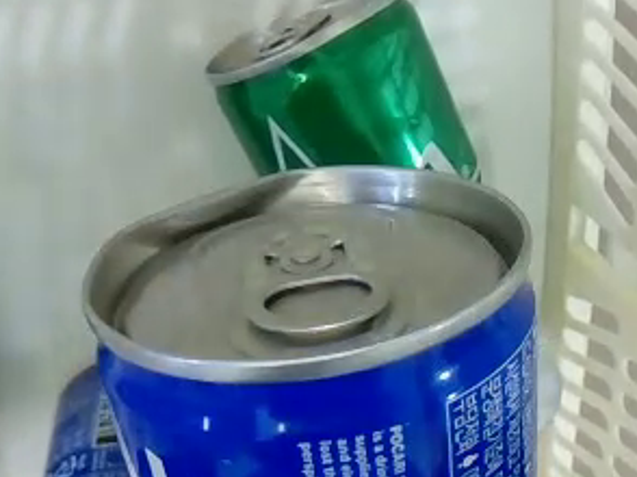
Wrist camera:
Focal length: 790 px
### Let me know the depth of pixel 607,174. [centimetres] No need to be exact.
~21 cm

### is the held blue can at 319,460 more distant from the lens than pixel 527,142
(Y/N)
N

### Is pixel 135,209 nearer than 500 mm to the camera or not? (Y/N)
Y

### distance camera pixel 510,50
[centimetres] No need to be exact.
~22 cm

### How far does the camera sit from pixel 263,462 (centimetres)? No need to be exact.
~8 cm

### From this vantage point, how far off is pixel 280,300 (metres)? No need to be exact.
~0.10 m

